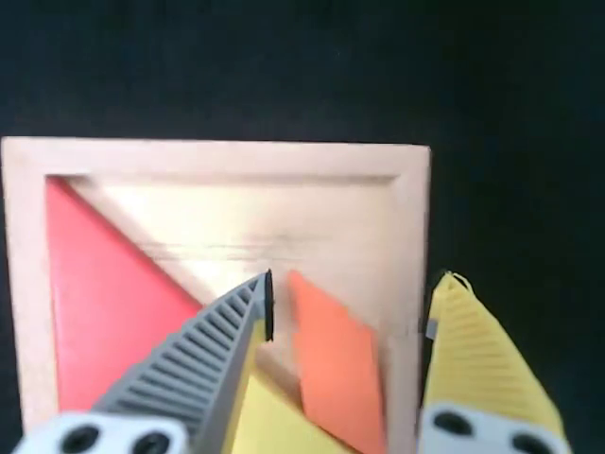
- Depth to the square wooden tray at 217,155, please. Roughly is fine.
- 0.12 metres
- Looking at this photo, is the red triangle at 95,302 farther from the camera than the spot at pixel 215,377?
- yep
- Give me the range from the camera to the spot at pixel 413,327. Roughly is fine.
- 0.14 metres
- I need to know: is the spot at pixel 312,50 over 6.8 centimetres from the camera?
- yep
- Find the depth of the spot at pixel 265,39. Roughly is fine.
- 0.13 metres
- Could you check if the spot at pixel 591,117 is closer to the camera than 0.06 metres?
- nope
